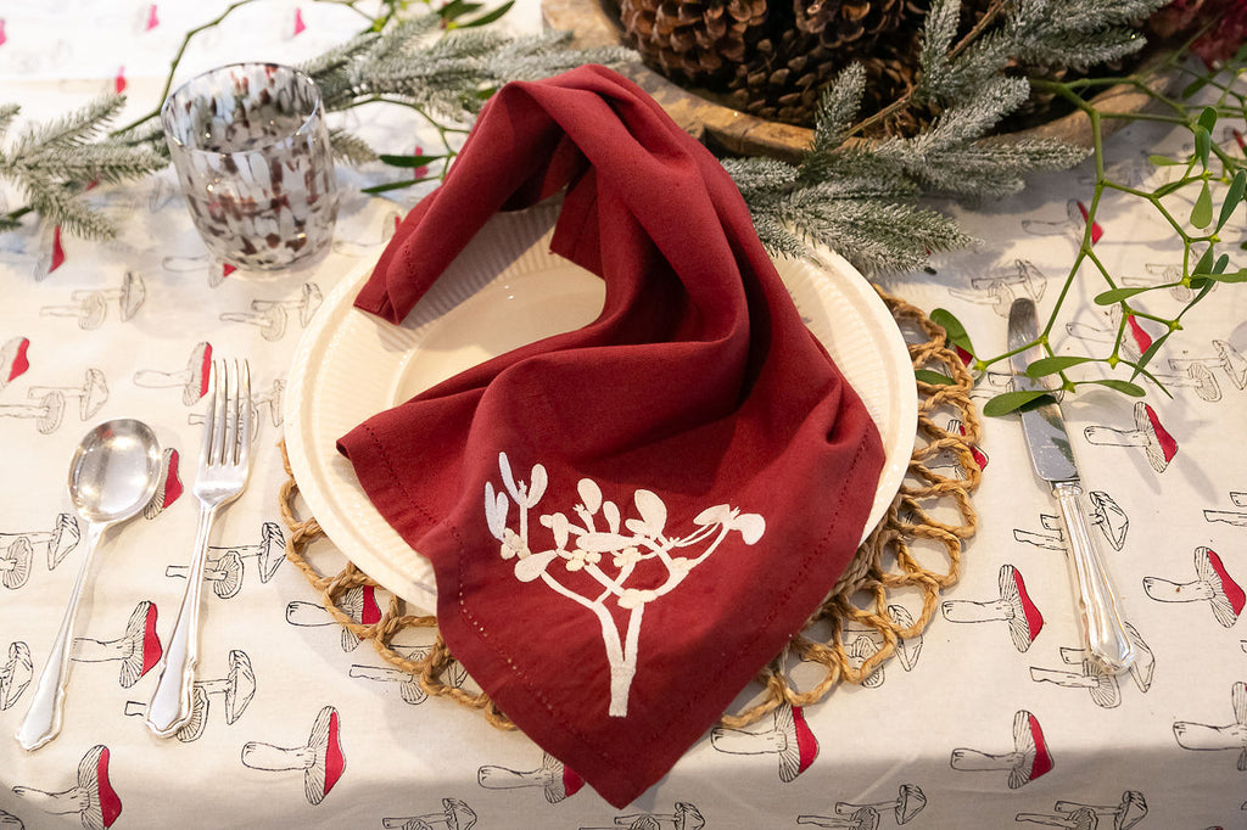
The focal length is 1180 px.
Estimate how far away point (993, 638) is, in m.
0.495
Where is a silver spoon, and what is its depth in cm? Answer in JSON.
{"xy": [102, 506], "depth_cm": 53.9}
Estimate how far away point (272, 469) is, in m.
0.559
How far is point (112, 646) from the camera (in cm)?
50.1
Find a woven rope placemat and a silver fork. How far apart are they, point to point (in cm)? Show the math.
Woven rope placemat: pixel (843, 615), depth ~ 49.7 cm
Silver fork: pixel (211, 499), depth ~ 54.0 cm
Offset across the image ~ 28.4 cm
Depth offset = 54.0 - 49.7 = 4.3 cm
Total distance = sqrt(offset across the image**2 + depth offset**2) = sqrt(28.4**2 + 4.3**2) = 28.7 cm
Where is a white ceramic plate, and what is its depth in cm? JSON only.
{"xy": [499, 324], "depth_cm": 59.3}
